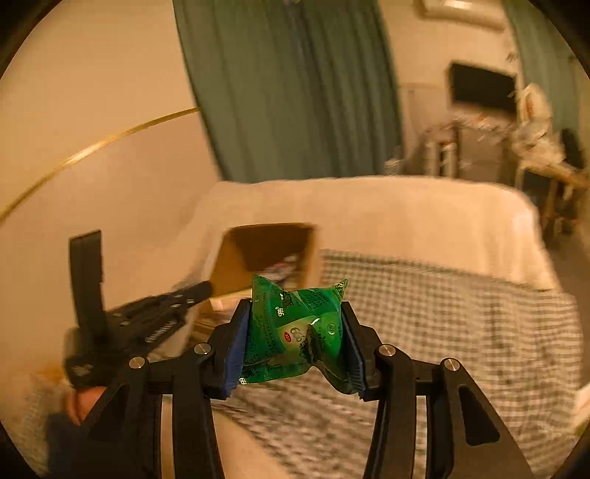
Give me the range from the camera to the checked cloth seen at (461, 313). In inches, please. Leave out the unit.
14.4
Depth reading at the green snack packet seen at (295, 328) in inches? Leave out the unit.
3.6
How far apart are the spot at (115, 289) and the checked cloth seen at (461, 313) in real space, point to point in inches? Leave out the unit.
44.0
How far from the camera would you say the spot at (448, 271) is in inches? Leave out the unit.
17.3
